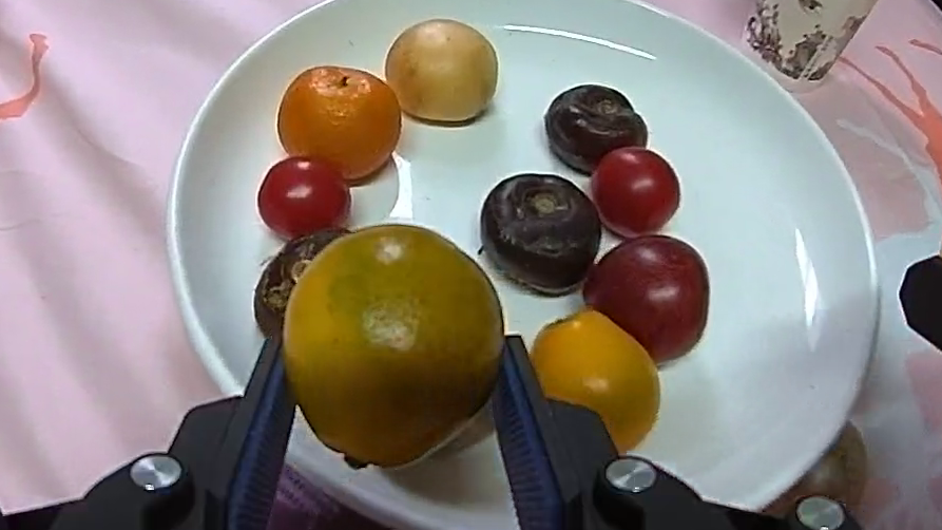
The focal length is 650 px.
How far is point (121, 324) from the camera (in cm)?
20.3
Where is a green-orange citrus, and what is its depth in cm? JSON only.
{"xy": [392, 340], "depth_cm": 9.7}
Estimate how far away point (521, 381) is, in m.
0.098
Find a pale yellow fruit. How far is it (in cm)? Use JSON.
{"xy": [441, 71], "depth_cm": 25.0}
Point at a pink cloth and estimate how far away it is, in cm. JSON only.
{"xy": [21, 254], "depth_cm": 21.8}
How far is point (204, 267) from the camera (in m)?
0.191
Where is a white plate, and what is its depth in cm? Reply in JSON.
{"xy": [792, 360], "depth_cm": 18.5}
